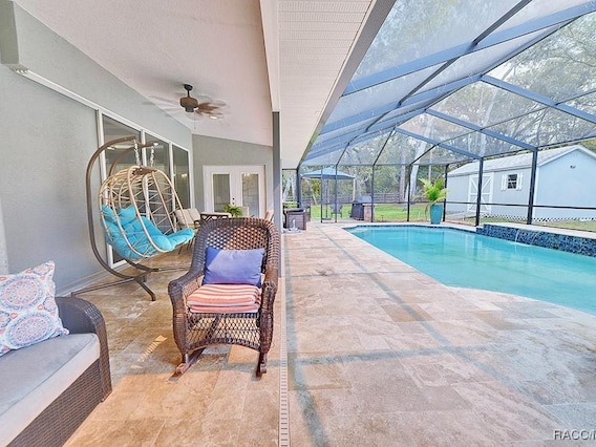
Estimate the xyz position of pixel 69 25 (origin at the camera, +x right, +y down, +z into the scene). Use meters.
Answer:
(-2.47, -2.14, 2.90)

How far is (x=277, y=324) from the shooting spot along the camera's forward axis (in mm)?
2570

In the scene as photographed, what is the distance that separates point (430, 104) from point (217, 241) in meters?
7.11

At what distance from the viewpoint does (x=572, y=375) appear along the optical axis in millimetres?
1870

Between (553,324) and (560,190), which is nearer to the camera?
(553,324)

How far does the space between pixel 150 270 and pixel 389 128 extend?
814cm

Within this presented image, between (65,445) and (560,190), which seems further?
(560,190)

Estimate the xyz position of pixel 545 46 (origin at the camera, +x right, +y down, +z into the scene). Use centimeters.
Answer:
(414, -297, 461)

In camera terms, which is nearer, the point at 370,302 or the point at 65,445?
the point at 65,445

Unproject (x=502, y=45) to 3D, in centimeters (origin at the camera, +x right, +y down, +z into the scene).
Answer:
(322, -281, 433)

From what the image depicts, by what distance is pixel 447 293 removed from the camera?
3350 mm

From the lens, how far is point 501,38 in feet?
12.3

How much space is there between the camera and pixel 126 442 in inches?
52.5

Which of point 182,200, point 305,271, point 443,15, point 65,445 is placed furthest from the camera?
point 182,200

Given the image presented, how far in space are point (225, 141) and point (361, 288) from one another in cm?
628

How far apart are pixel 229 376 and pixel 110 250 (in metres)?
3.28

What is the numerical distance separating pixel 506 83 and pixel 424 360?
6356mm

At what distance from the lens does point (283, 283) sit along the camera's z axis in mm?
3742

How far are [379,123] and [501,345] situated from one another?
6516 millimetres

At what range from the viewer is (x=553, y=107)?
5.99 meters

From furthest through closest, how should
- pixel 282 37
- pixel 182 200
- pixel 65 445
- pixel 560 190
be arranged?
pixel 560 190
pixel 182 200
pixel 282 37
pixel 65 445

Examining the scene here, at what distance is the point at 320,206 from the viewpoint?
12385 millimetres

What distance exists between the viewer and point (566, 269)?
17.1 ft
